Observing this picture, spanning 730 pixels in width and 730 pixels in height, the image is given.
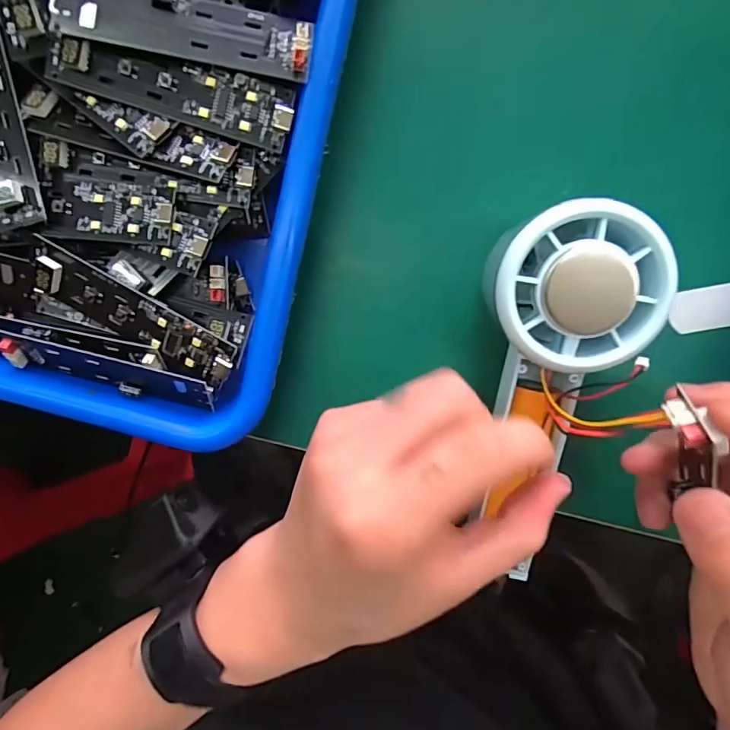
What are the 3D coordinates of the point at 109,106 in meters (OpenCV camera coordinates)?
(-0.100, -0.101, 0.187)

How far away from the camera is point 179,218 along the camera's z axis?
0.19 metres

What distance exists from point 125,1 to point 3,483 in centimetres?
57.0

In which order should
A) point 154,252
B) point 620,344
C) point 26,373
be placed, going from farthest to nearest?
1. point 26,373
2. point 154,252
3. point 620,344

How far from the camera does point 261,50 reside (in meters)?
0.18

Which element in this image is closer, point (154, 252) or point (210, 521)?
point (154, 252)

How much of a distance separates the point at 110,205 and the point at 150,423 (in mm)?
91

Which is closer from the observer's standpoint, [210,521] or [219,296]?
[219,296]

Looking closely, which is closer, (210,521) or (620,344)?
(620,344)

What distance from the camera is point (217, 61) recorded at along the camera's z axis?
0.18m

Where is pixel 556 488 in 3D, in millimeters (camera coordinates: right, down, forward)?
(68, 44, 171)

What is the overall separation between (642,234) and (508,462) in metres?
0.09

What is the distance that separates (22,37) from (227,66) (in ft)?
0.27

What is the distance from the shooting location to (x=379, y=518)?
0.467 feet

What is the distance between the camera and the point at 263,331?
0.20 m

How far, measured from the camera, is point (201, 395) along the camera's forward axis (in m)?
0.20

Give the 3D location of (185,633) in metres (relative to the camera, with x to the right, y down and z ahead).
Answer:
(-0.076, 0.113, 0.202)

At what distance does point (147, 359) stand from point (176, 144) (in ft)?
0.28

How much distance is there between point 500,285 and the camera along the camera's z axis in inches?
6.50

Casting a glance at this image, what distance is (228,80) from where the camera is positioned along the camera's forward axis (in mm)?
184

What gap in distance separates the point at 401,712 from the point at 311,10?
0.39 m

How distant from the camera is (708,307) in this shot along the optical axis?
21.5cm

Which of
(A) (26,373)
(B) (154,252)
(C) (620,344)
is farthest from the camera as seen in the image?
(A) (26,373)
